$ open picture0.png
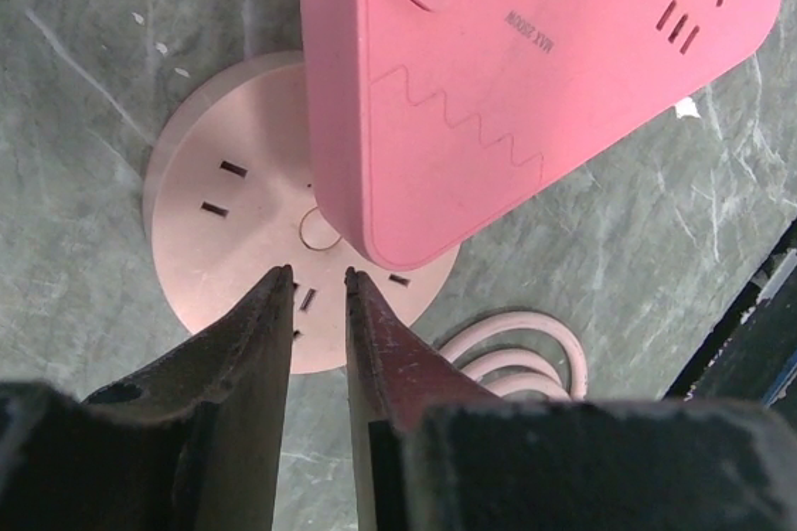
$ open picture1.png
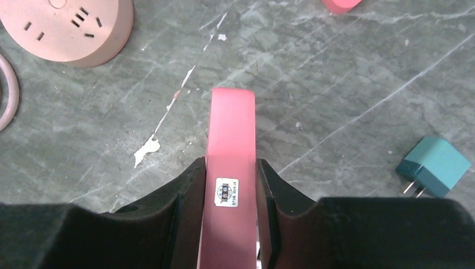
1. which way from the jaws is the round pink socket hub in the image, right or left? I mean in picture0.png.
left
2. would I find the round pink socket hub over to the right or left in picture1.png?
left
